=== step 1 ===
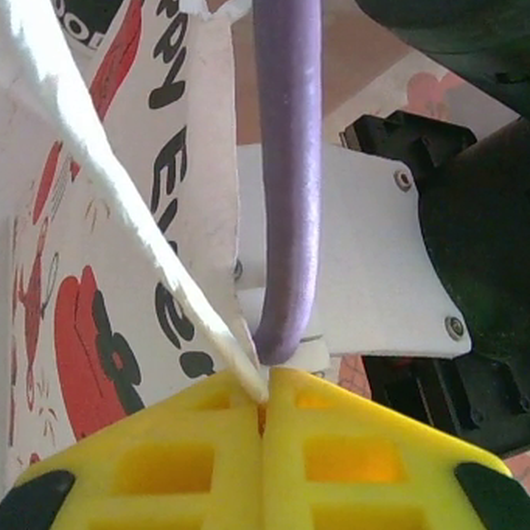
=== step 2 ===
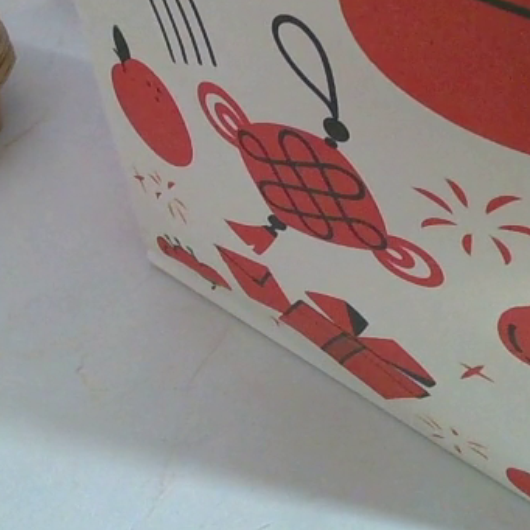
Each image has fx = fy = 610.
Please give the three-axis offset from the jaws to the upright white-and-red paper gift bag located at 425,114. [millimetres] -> Right 29 millimetres, up 34 millimetres and forward 36 millimetres
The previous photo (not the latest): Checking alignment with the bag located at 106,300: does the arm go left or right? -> Left
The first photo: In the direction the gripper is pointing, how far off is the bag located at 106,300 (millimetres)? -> 55 millimetres
